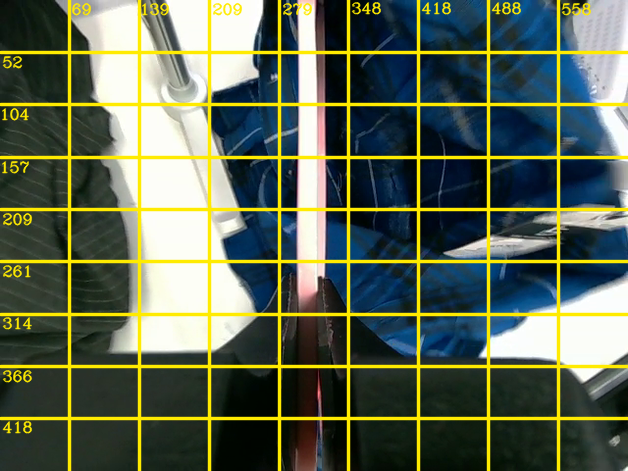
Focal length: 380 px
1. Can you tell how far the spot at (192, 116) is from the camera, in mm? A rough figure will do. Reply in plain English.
Maybe 460 millimetres.
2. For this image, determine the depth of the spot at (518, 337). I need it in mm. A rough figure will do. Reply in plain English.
That's 465 millimetres.
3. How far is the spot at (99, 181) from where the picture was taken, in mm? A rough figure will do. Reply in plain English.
398 millimetres from the camera.
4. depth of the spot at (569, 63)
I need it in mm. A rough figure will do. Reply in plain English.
About 171 millimetres.
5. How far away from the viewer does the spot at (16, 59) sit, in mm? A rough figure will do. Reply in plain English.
The spot at (16, 59) sits about 430 millimetres away.
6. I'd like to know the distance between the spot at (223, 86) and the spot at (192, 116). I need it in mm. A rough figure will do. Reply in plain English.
Close to 69 millimetres.
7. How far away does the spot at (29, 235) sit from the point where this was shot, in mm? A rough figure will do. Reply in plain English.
About 329 millimetres.
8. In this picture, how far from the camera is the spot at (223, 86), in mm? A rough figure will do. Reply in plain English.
Maybe 498 millimetres.
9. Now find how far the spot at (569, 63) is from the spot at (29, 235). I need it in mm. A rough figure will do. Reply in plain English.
I'd say 404 millimetres.
